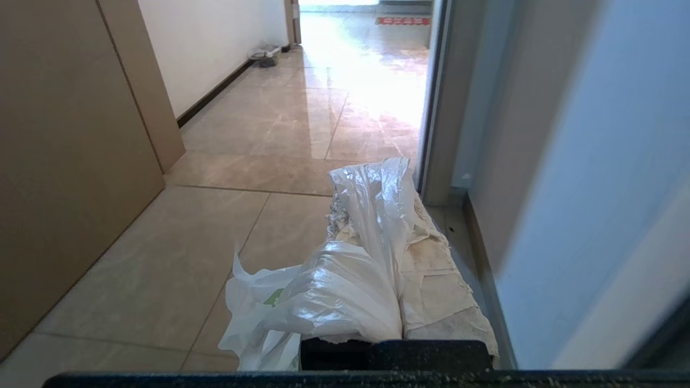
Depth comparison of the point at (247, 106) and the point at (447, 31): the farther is the point at (247, 106).
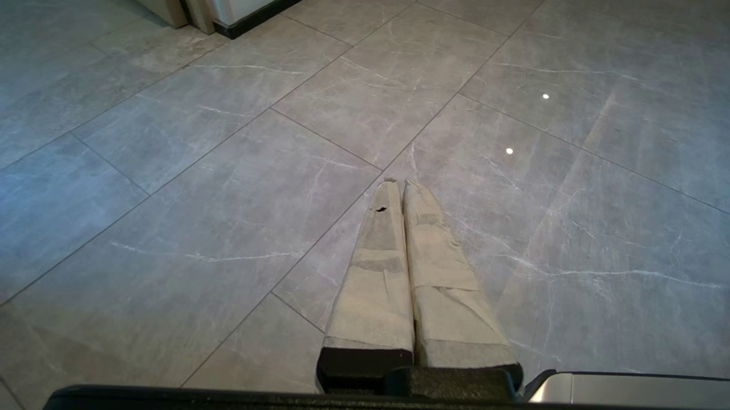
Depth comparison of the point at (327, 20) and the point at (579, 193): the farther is the point at (327, 20).
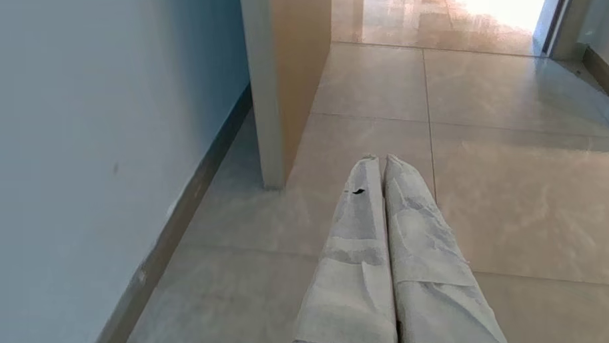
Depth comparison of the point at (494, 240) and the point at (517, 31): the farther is the point at (517, 31).
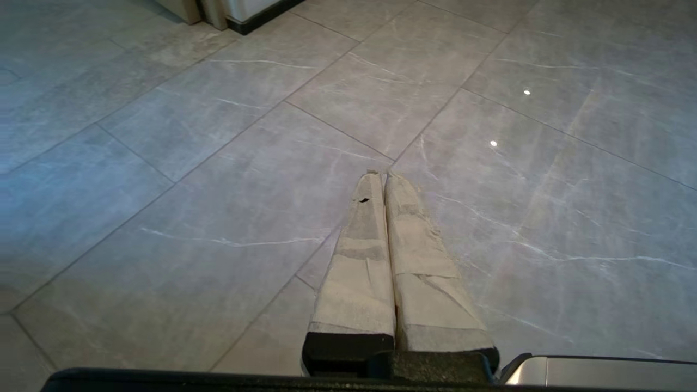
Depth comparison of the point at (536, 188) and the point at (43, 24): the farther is the point at (43, 24).
